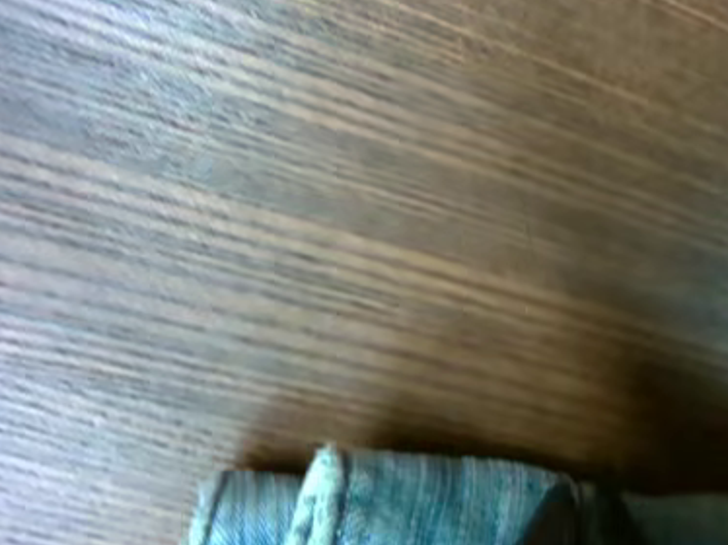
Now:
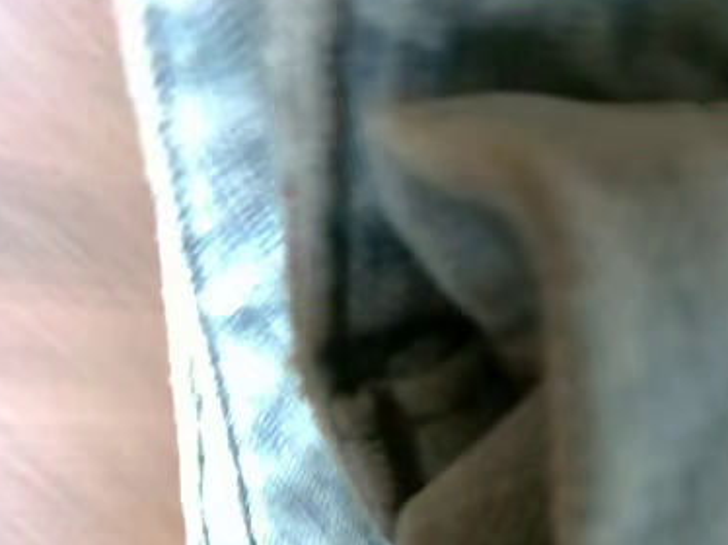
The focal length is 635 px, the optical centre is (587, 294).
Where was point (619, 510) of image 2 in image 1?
moved
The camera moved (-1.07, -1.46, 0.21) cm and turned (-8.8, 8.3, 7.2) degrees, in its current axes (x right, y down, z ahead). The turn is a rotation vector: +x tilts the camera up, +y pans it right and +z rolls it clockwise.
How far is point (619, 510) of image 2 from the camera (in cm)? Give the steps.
Same point in image 1: it moved, so can't triangulate
Depth by eye ~ 7.4 cm
